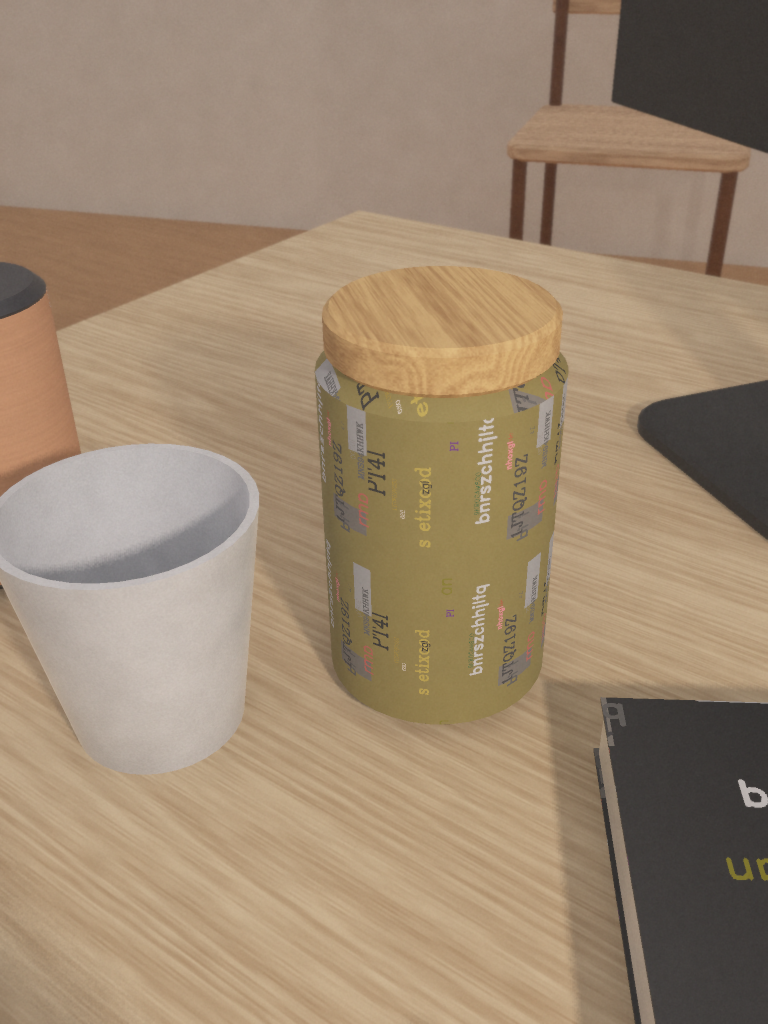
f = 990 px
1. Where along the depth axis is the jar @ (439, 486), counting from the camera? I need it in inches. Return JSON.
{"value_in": 11.3}
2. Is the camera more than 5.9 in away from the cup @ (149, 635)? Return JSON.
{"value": true}
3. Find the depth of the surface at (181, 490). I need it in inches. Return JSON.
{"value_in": 13.6}
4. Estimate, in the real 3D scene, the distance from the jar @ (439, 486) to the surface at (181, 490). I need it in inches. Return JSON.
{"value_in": 4.1}
